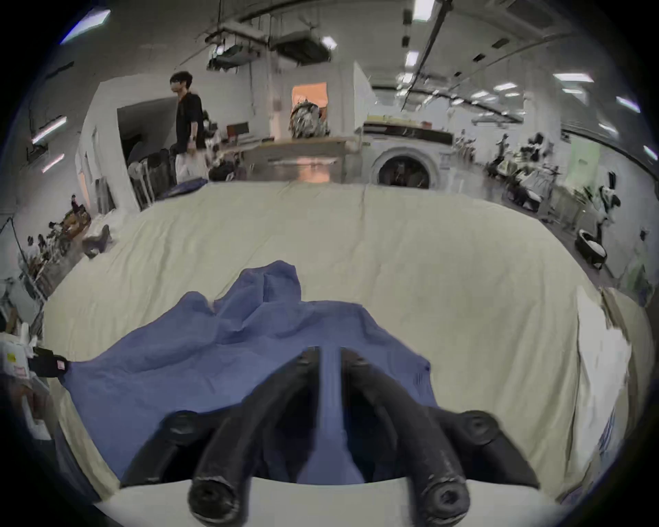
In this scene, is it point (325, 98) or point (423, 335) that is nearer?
point (423, 335)

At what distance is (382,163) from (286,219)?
0.938m

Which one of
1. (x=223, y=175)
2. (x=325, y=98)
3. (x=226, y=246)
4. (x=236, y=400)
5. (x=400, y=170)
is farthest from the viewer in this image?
(x=325, y=98)

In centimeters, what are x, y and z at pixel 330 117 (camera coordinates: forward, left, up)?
(481.8, -3.8, 441.7)

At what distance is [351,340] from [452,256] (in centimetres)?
27.5

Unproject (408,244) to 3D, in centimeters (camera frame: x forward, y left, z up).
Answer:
(38.0, -16.2, 3.9)

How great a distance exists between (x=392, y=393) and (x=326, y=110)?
6596 mm

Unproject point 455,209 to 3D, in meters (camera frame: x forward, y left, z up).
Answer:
(0.527, -0.406, 0.173)

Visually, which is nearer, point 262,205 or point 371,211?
point 371,211

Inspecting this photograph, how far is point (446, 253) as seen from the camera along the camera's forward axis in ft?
1.153

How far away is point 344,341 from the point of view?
226 millimetres

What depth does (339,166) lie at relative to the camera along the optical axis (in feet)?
4.040

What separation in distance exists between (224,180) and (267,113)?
314.0 cm

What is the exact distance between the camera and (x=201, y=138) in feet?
8.388

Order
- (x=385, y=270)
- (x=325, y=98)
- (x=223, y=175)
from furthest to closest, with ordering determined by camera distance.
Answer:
(x=325, y=98), (x=223, y=175), (x=385, y=270)

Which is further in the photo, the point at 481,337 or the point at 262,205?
the point at 262,205

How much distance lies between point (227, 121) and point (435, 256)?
6.060 m

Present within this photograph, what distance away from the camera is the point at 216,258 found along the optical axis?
1.216 ft

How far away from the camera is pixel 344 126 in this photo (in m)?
4.904

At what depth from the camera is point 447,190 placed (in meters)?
1.084

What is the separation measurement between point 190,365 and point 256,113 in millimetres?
6605

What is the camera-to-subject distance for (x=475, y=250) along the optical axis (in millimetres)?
356

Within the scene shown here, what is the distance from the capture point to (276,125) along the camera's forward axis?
16.031 feet
